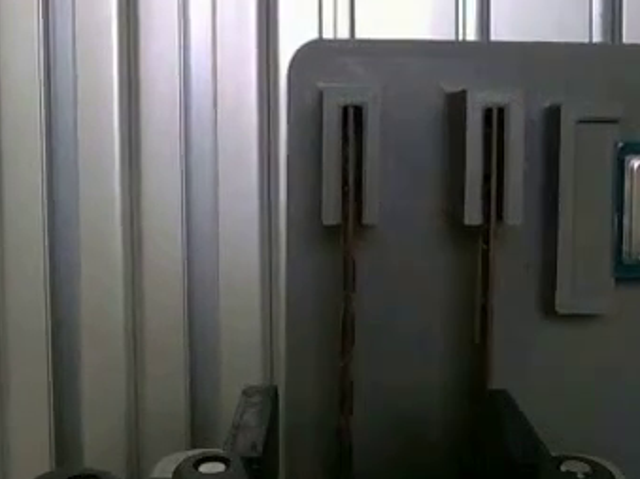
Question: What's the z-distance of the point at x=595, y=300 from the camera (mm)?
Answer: 204

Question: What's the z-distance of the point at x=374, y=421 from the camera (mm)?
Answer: 215

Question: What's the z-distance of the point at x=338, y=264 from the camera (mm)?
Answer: 208

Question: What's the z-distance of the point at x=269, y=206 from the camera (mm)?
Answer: 216

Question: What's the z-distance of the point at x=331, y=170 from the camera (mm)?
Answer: 186

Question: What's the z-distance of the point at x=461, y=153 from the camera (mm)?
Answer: 201

